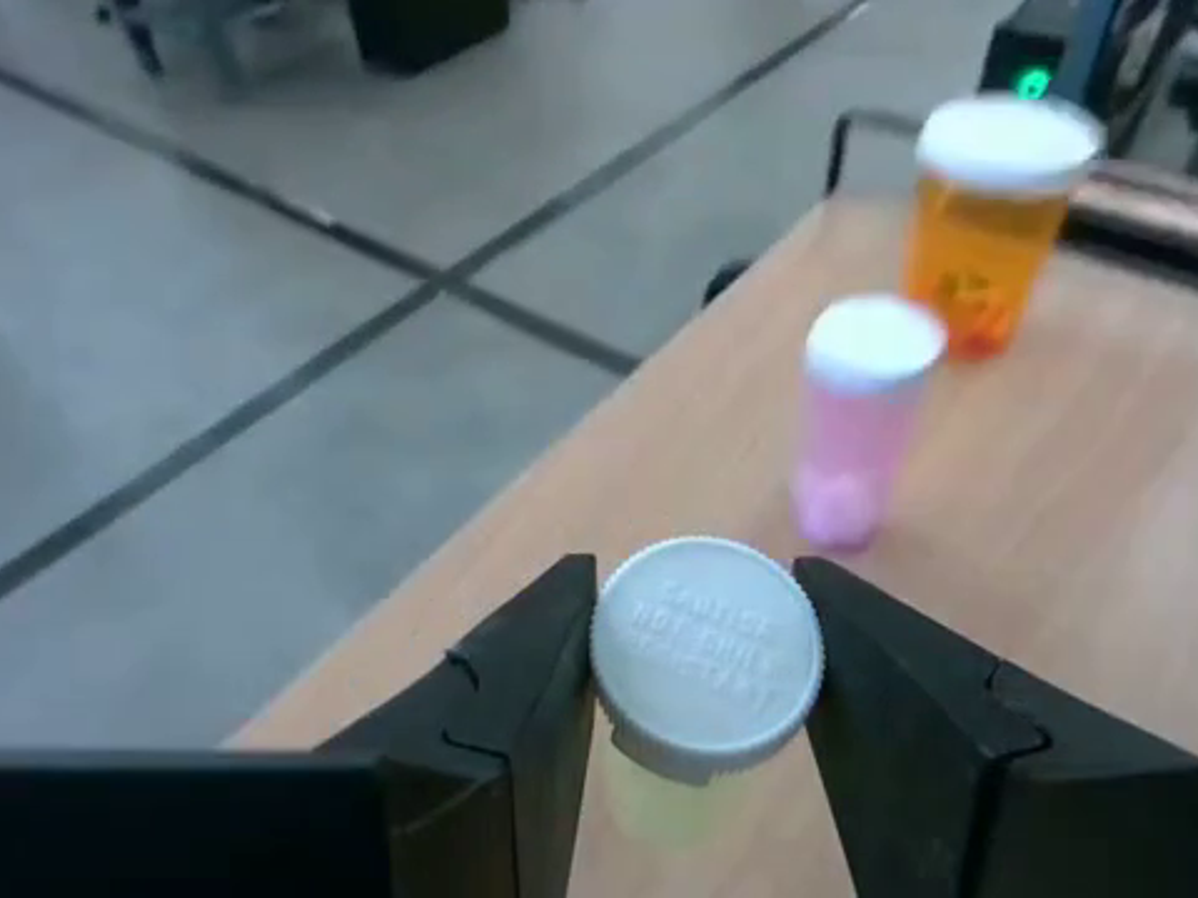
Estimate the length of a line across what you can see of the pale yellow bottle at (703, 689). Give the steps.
Actual span ≈ 2.4 cm
Edge pixels: (601, 702), (819, 676)
Apparent span = √((819 - 601)² + (702 - 676)²) = 220 px
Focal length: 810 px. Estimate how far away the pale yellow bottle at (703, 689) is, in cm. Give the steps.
Distance from the camera = focal length × actual span / apparent span = 810 × 2.4 / 220 = 8.8 cm
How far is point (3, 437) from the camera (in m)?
1.62
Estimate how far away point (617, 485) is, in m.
0.22
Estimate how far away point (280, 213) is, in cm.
222.2
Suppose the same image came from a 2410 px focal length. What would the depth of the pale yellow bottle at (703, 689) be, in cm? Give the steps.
Distance from the camera = focal length × actual span / apparent span = 2410 × 2.4 / 220 = 26.3 cm
